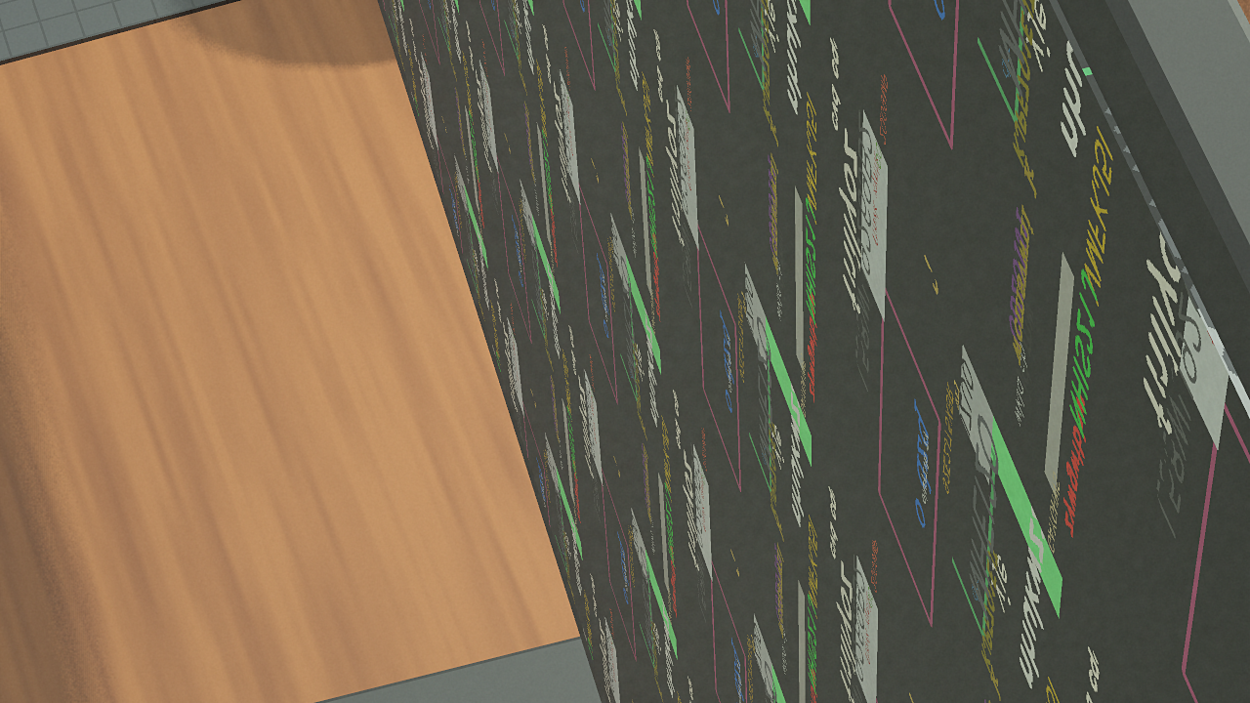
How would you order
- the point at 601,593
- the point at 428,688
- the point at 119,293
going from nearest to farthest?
the point at 601,593 < the point at 428,688 < the point at 119,293

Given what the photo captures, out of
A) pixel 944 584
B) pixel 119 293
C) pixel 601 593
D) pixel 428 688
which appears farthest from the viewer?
pixel 119 293

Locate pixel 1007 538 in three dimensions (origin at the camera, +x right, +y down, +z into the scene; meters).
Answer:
(0.031, 0.015, 0.295)

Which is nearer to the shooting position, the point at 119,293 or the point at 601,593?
the point at 601,593

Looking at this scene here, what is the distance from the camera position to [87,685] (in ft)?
2.464

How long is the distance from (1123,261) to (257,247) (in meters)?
0.592

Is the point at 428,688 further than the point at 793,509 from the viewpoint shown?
Yes

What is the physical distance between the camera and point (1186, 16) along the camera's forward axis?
0.231 meters

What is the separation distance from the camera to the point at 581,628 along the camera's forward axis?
644mm

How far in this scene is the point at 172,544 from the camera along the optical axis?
772 millimetres

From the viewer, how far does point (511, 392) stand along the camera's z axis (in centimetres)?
66.3

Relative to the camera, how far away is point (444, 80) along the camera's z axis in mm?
648

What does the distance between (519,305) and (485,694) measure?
0.142 metres

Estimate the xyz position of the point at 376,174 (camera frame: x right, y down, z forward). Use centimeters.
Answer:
(-5.7, -4.1, 83.4)

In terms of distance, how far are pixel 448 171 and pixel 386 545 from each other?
0.118m

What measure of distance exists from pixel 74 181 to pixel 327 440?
98 mm

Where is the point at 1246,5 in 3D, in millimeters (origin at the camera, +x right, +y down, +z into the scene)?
(146, -81, 855)

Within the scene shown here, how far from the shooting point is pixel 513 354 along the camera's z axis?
2.113 ft

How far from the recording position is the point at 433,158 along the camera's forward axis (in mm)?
705

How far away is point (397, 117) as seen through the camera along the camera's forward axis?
845 millimetres

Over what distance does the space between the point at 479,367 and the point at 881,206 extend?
1.604 feet

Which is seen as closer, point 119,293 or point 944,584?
point 944,584
